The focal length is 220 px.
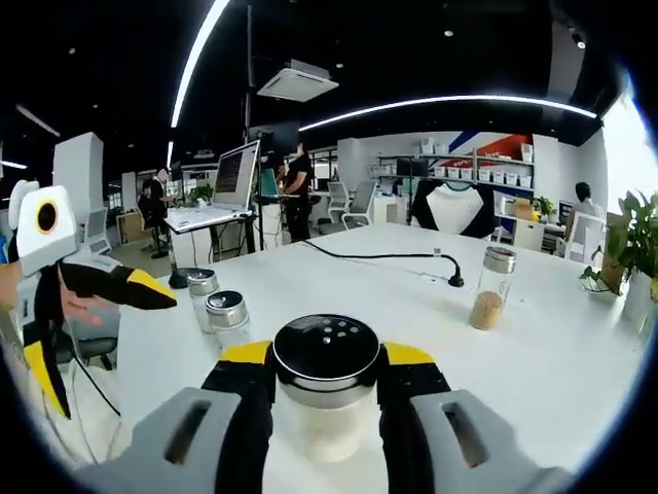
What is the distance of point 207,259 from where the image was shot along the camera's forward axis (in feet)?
5.894

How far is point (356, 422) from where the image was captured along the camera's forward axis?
148 millimetres

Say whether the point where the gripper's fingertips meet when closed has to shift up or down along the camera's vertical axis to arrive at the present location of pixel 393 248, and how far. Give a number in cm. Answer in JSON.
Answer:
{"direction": "up", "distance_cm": 4.8}

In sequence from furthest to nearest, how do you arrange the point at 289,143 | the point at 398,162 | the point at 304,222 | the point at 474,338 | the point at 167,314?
1. the point at 398,162
2. the point at 304,222
3. the point at 289,143
4. the point at 167,314
5. the point at 474,338

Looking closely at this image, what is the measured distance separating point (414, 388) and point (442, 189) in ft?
3.875

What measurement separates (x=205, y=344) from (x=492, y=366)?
14.99 inches

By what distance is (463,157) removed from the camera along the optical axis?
12.767 feet

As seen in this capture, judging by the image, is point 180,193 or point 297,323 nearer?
point 297,323

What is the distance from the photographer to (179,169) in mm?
3259

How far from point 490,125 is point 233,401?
5.618 m

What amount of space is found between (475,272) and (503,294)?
265mm

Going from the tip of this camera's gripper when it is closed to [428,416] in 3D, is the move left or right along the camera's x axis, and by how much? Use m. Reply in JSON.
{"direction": "right", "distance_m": 0.019}

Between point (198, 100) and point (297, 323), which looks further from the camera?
point (198, 100)

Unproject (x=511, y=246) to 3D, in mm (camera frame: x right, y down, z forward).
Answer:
(787, 2, 671)

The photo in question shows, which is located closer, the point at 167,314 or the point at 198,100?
the point at 167,314

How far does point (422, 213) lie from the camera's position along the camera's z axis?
3.505 ft

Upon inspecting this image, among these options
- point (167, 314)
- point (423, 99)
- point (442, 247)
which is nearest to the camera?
point (167, 314)

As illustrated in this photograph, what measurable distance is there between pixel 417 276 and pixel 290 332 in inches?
16.65

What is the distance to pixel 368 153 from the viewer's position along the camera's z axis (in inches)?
223.59

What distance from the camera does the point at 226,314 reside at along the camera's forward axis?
187 millimetres

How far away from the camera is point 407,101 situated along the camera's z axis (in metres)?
2.941

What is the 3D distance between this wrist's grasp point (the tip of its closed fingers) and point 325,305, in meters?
0.238

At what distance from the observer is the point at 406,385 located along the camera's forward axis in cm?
6.3

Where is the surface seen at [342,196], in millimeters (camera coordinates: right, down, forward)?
(282, -860, 3651)

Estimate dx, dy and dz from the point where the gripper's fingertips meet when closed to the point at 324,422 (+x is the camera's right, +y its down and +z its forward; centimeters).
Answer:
(-1.3, 10.5, 2.1)

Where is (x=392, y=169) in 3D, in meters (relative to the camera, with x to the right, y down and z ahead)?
(1.680, -1.962, 5.116)

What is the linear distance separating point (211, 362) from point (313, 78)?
3.222 metres
